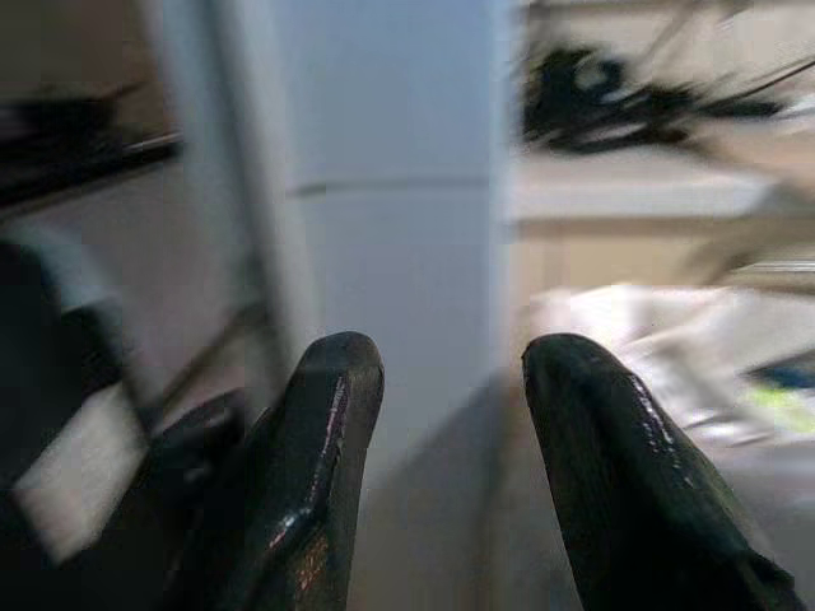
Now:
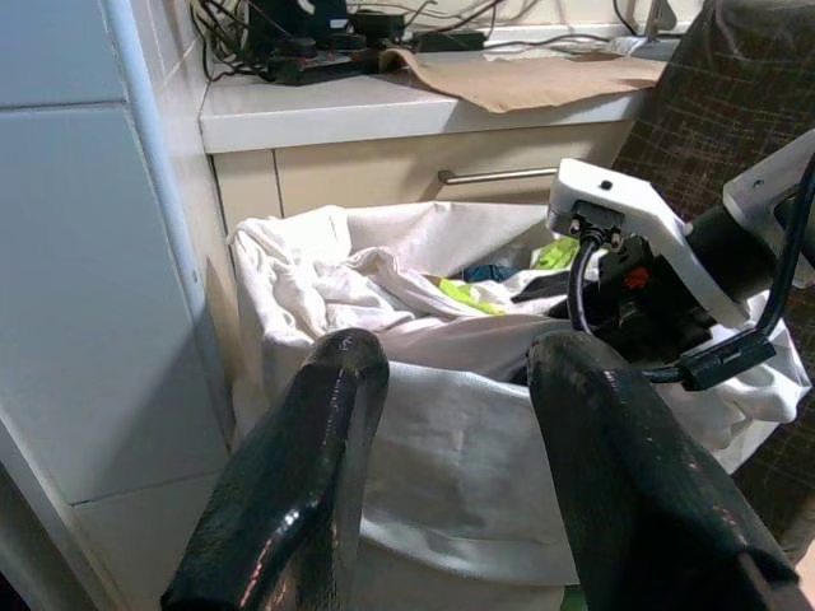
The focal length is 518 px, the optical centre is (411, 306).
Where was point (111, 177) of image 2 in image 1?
[454, 246]
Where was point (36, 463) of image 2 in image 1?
hidden
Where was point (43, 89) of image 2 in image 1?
[425, 172]
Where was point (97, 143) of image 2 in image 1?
[452, 217]
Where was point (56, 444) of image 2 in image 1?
hidden
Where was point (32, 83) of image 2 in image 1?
[419, 167]
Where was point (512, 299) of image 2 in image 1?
out of view
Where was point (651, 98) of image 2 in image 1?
out of view
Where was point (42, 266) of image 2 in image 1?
[381, 313]
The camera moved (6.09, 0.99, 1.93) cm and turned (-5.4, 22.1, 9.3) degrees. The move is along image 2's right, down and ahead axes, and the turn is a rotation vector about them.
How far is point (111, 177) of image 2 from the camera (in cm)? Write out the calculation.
In image 1: (454, 246)
Lens distortion: small
With the camera's turn undone = (454, 246) rotated by (5.4, -22.1, -9.3) degrees = (233, 202)
Disparity in x = 233 - 111 = 122 px
Pixels from centre = 233 - 411 = -178 px
Depth = (focal length * move right - pixels from centre * move ahead) / disparity = (518 * 6.09 - (-178) * 1.93) / 122 = (3154.62 - (-343.54)) / 122 = 3498.16 / 122 = 28.7 cm
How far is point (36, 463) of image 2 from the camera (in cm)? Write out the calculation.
In image 1: hidden, so can't triangulate
Depth: about 35.7 cm
